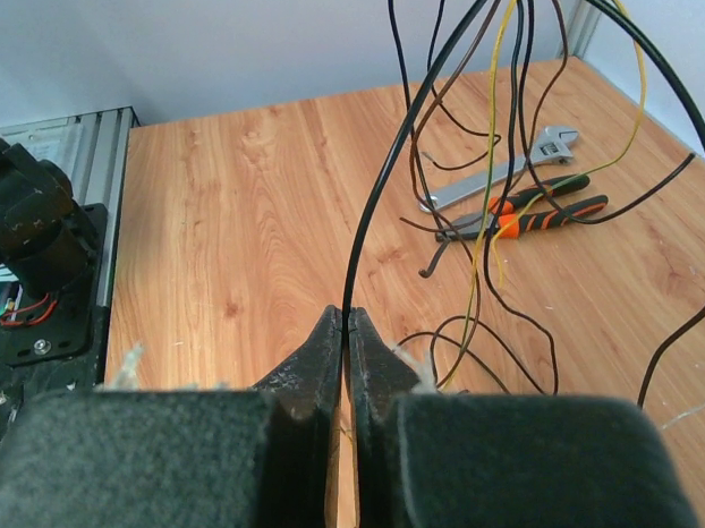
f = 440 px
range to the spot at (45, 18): 53.8 cm
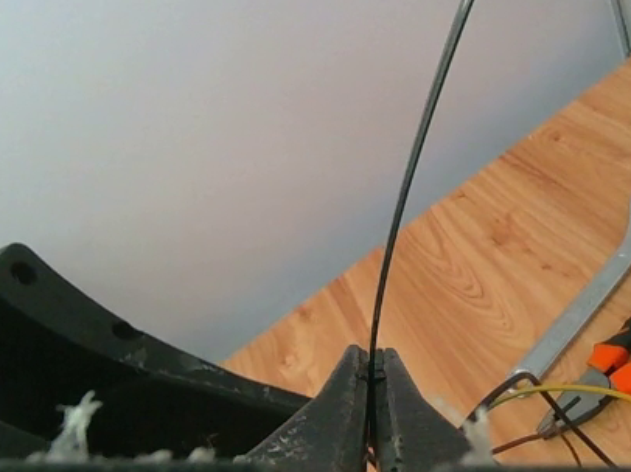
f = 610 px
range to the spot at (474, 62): 67.4 cm
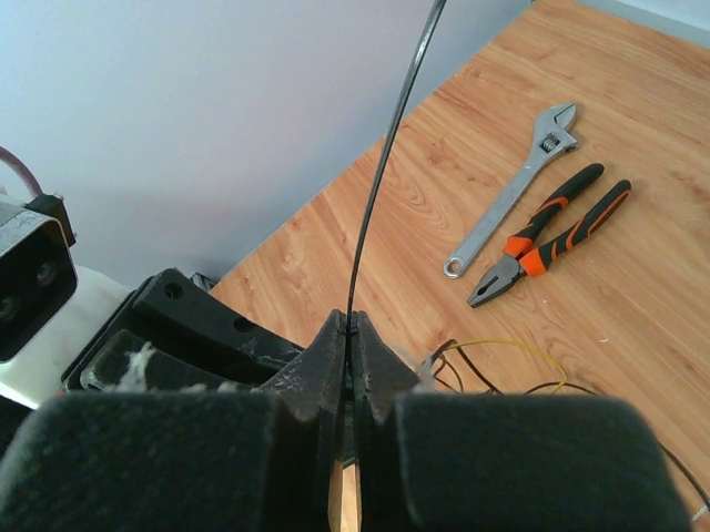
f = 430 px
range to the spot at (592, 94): 50.6 cm
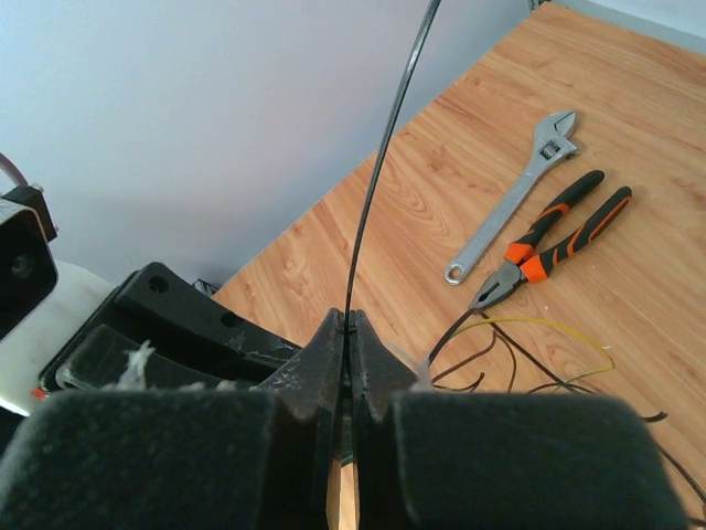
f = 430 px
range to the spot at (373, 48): 60.6 cm
